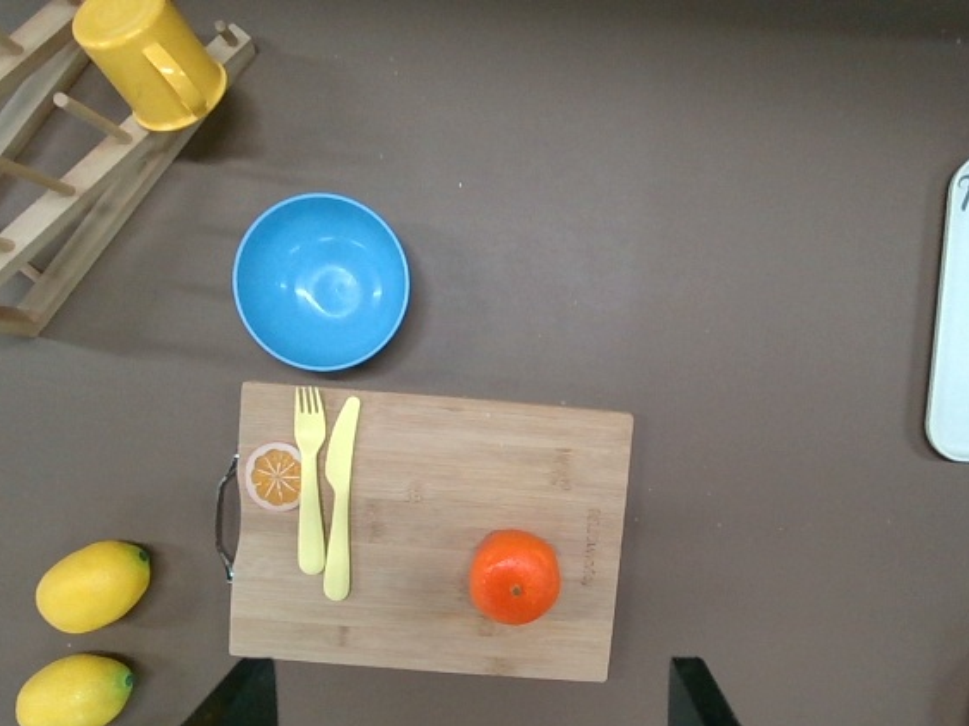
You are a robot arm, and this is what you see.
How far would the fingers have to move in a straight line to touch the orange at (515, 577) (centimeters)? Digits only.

35

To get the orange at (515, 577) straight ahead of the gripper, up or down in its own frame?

down

